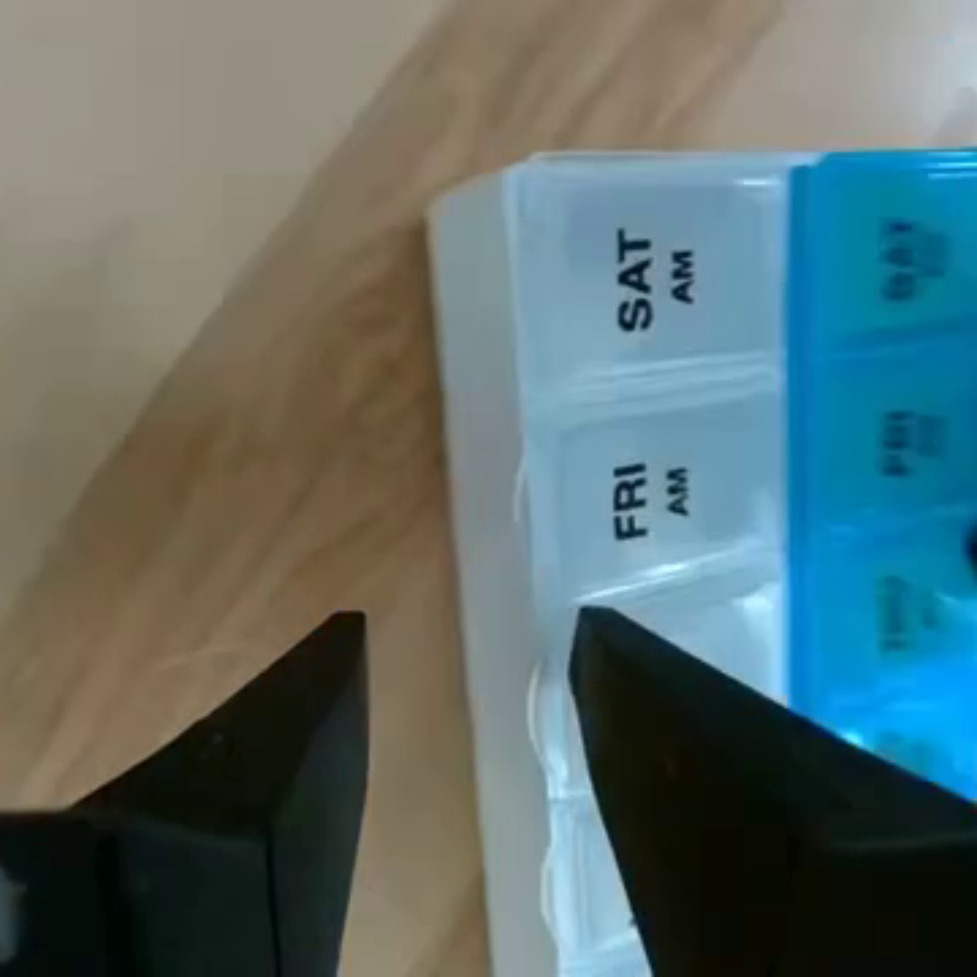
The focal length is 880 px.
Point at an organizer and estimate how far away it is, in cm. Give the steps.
Position in the image: (725, 313)
Opposite edges: (458, 566), (963, 560)
Apparent size = sqrt((963 - 458)**2 + (566 - 560)**2) = 505 px
Physical size ~ 7.4 cm
Depth = focal length * physical size / apparent size = 880 * 7.4 / 505 = 12.9 cm
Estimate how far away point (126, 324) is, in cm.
10.7
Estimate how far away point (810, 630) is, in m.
0.13
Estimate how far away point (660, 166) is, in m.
0.11
